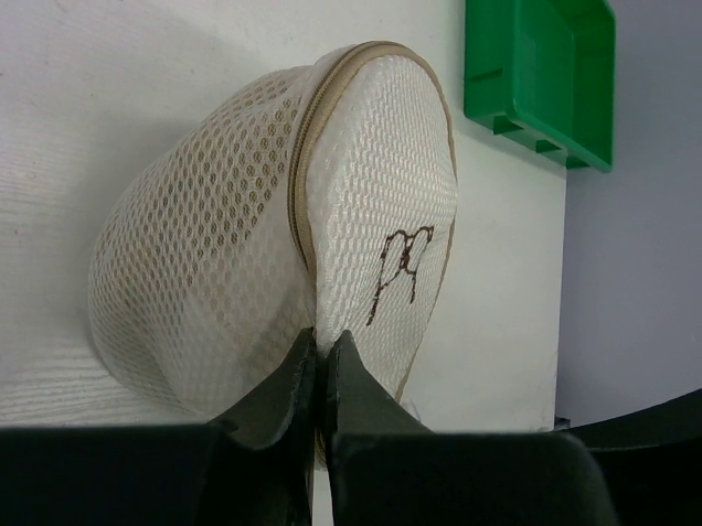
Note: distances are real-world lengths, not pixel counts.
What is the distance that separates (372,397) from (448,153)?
137 mm

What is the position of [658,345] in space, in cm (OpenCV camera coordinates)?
(46.3, 12.5, 63.2)

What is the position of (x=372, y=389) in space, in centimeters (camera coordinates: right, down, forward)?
(0.5, 2.8, 9.4)

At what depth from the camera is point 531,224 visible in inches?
23.09

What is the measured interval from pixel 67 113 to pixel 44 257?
0.223 feet

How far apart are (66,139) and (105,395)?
0.410 feet

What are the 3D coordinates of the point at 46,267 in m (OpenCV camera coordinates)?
(-0.139, 0.002, 0.196)

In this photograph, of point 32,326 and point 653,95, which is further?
point 653,95

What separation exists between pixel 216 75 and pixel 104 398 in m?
0.188

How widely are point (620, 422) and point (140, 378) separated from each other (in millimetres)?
210

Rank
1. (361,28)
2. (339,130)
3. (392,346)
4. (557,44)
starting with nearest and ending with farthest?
(339,130)
(392,346)
(361,28)
(557,44)

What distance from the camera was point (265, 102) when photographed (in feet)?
0.458

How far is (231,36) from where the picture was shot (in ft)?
0.852

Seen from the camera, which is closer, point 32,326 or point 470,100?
point 32,326

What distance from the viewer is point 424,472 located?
0.032 metres

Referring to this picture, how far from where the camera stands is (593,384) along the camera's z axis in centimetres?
68.7

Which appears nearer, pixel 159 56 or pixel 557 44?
pixel 159 56

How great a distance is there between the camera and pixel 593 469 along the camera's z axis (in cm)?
3.2

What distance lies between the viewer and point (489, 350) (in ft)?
1.660

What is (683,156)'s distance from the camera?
62.6 cm

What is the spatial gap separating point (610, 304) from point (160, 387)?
701 mm

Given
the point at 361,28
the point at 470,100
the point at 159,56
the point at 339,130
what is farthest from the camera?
the point at 470,100

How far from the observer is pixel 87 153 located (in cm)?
20.7
